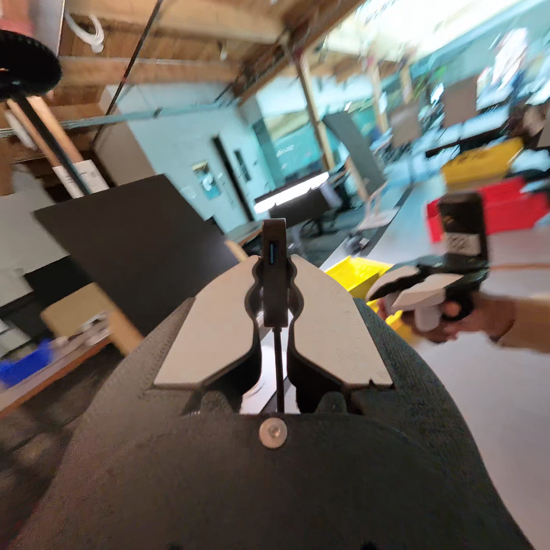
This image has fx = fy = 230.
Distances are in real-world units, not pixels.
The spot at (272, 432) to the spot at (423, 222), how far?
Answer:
1218 mm.
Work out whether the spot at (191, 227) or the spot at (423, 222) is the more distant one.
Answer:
The spot at (423, 222).
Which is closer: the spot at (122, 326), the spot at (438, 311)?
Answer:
The spot at (438, 311).
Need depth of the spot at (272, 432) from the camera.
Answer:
52 mm.
